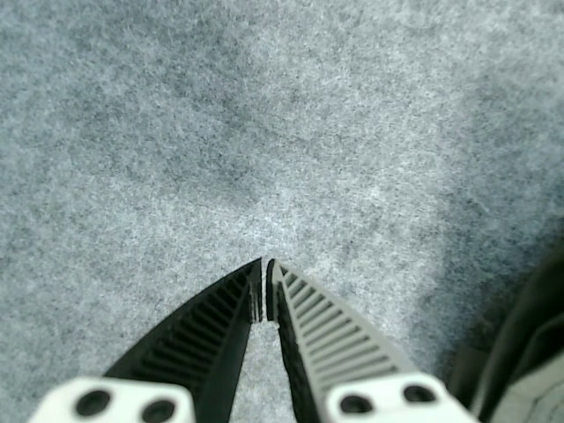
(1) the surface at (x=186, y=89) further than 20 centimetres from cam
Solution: No
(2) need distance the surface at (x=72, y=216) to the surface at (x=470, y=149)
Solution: Looks like 14.5 centimetres.
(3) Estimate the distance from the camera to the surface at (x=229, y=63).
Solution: Approximately 13.6 centimetres.
